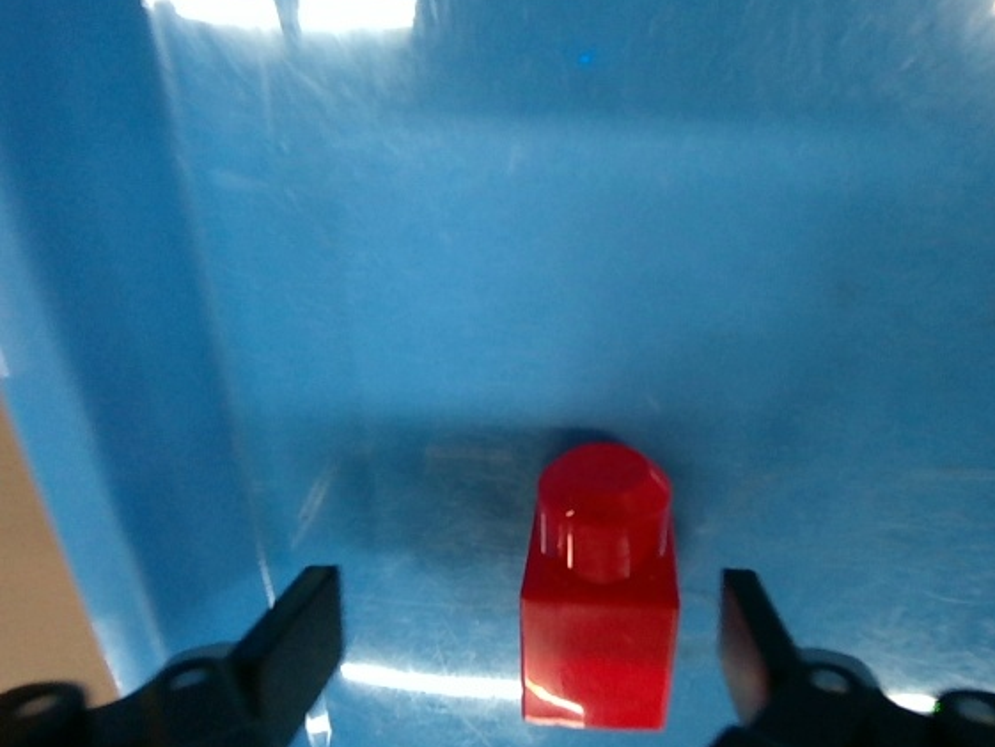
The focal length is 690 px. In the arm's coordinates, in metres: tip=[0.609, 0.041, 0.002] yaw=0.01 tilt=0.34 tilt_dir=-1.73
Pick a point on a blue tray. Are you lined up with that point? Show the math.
Blue tray: pixel (532, 238)
Where the gripper would land: (529, 613)
Gap right in the image: about 0.003 m
Gap up in the image: about 0.089 m
Image right, in the arm's axes = (cos(yaw), sin(yaw)) = (cos(0.01), sin(0.01)) = (1.000, 0.010)
Image up, in the arm's axes = (-sin(yaw), cos(yaw)) = (-0.010, 1.000)
Move = gap right * image right + gap up * image up = 0.003 * (1.000, 0.010) + 0.089 * (-0.010, 1.000) = (0.002, 0.089) m
New position = tip + move = (0.609, 0.041) + (0.002, 0.089) = (0.611, 0.130) m
Length of the move = sqrt(0.002^2 + 0.089^2) = 0.089 m
Lined up (within 0.02 m)? 0.089 >= 0.02, so no
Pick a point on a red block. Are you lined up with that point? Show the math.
Red block: pixel (600, 611)
Where the gripper would land: (529, 613)
Gap right in the image: about 0.017 m
Gap up in the image: about 0.022 m
Image right, in the arm's axes = (cos(yaw), sin(yaw)) = (cos(0.01), sin(0.01)) = (1.000, 0.010)
Image up, in the arm's axes = (-sin(yaw), cos(yaw)) = (-0.010, 1.000)
Move = gap right * image right + gap up * image up = 0.017 * (1.000, 0.010) + 0.022 * (-0.010, 1.000) = (0.017, 0.022) m
New position = tip + move = (0.609, 0.041) + (0.017, 0.022) = (0.626, 0.063) m
Length of the move = sqrt(0.017^2 + 0.022^2) = 0.028 m
Lined up (within 0.02 m)? 0.028 >= 0.02, so no
